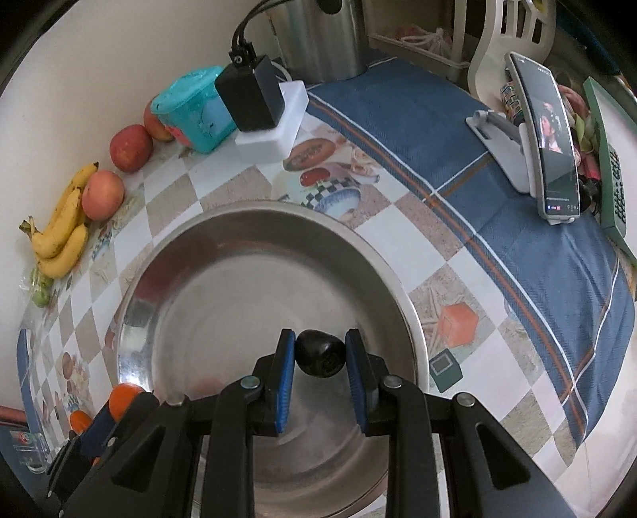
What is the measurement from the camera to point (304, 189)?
0.202 meters

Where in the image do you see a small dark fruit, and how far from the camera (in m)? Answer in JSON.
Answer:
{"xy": [319, 353], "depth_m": 0.108}

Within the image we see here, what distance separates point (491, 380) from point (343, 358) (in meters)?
0.117

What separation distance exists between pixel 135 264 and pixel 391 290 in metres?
0.253

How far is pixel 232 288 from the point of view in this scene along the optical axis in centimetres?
18.3

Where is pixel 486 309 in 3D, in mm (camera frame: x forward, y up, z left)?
(144, -25, -121)

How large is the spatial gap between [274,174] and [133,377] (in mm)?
228

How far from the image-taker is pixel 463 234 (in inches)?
6.47

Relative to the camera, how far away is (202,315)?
0.181m

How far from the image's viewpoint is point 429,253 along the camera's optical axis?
0.165 metres

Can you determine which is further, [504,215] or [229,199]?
[229,199]

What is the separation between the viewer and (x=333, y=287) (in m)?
0.166

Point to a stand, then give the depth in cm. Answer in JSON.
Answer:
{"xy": [499, 154], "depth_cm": 17.9}

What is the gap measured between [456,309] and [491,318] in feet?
0.098

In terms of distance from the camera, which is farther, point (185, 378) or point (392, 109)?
point (392, 109)

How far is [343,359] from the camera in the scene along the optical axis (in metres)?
0.112

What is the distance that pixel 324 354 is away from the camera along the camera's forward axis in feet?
0.352

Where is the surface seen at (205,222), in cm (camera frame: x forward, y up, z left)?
(17.0, 3.9, 8.5)

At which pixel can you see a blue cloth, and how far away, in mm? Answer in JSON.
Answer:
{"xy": [518, 259], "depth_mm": 149}

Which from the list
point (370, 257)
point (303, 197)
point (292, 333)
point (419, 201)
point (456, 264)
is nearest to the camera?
point (292, 333)
